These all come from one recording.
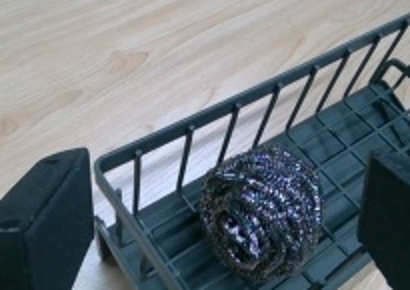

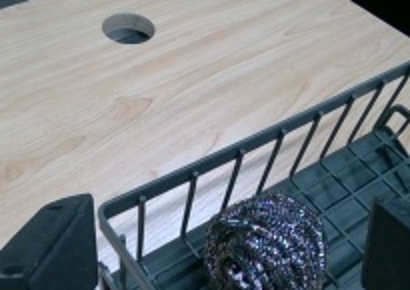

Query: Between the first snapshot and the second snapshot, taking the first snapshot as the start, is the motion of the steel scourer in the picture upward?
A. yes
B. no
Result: B
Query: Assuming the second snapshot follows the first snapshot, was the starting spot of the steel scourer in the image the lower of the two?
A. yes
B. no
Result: B
